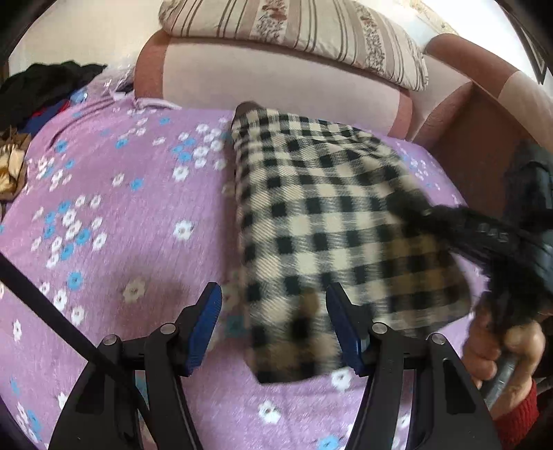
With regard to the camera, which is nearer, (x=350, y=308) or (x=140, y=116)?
(x=350, y=308)

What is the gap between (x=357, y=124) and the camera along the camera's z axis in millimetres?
509

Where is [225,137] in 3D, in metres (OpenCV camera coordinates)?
(-0.087, -0.164, 0.337)

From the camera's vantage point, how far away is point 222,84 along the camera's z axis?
38.8 cm

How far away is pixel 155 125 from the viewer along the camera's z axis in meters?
0.327

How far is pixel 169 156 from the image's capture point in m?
0.282

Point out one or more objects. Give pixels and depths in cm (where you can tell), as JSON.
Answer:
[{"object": "bed", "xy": [121, 225], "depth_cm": 20.2}, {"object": "bunched checked garment", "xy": [328, 215]}]

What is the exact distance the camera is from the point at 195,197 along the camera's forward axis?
0.822ft

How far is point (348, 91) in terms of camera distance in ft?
1.437

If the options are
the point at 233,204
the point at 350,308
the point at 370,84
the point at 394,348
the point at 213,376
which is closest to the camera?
the point at 394,348

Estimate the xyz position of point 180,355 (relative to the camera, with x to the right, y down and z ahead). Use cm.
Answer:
(-3.5, 4.6, 6.3)

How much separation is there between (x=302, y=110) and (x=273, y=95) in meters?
0.084

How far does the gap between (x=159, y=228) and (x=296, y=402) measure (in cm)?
22.5

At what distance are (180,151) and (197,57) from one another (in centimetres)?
26.3

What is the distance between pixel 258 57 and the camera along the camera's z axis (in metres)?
0.355

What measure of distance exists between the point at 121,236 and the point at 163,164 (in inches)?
5.06

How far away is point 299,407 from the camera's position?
0.463 feet

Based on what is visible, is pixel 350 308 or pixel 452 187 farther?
pixel 452 187
